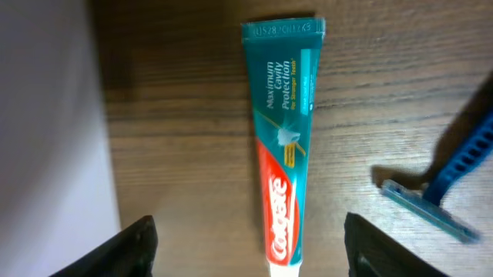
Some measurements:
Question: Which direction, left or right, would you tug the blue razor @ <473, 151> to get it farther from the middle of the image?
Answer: right

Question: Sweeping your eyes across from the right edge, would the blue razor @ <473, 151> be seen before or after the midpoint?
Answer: before

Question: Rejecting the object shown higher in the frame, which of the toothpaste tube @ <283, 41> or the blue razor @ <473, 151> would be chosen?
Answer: the blue razor

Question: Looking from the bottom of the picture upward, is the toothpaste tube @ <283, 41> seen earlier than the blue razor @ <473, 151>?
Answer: no

